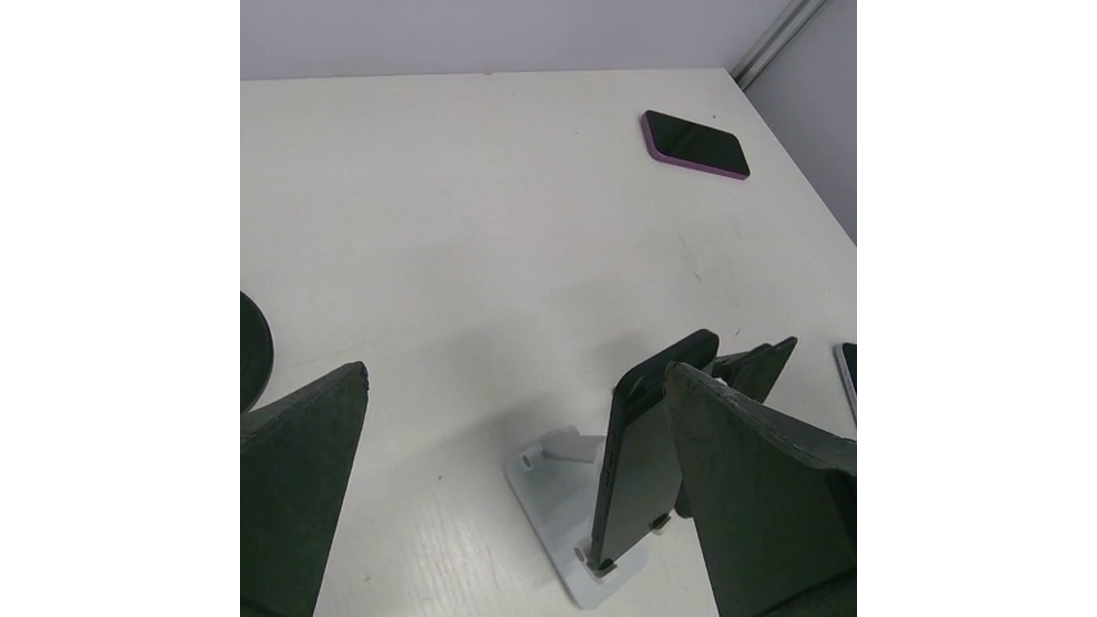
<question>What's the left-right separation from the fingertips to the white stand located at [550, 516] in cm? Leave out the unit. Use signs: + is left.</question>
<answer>-2.2</answer>
